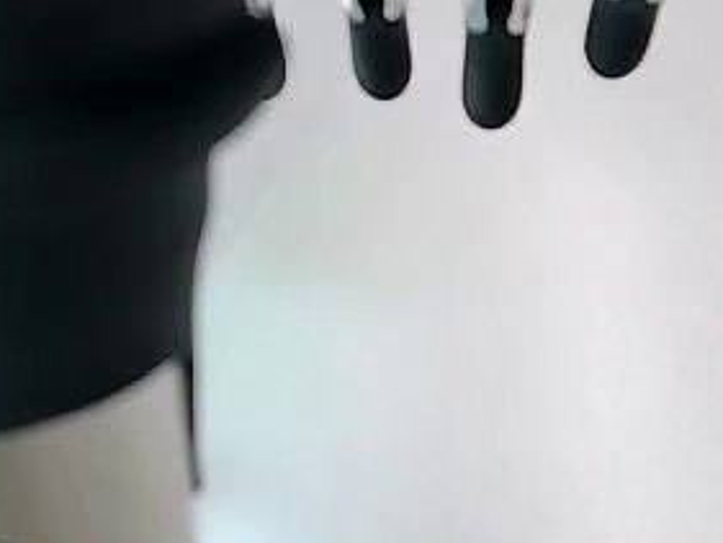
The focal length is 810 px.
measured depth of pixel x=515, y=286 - 78.4 centimetres
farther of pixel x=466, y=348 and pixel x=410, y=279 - pixel x=410, y=279
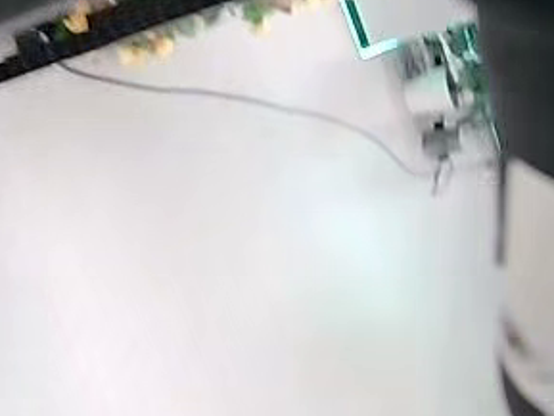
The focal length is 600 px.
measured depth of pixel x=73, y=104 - 99.9 centimetres
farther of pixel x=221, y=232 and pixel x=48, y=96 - pixel x=221, y=232
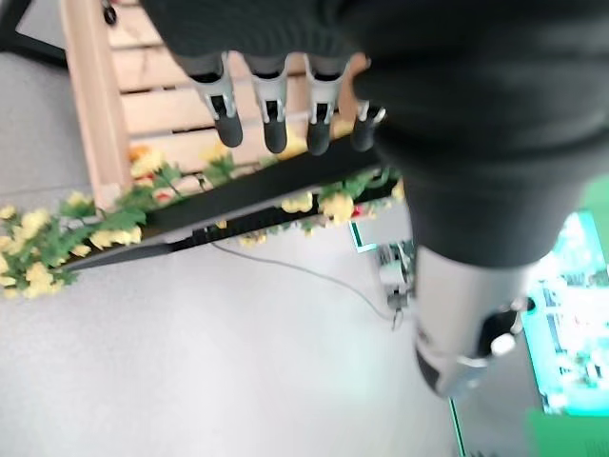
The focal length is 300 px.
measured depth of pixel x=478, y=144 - 6.6 centimetres
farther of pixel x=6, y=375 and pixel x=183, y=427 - pixel x=183, y=427
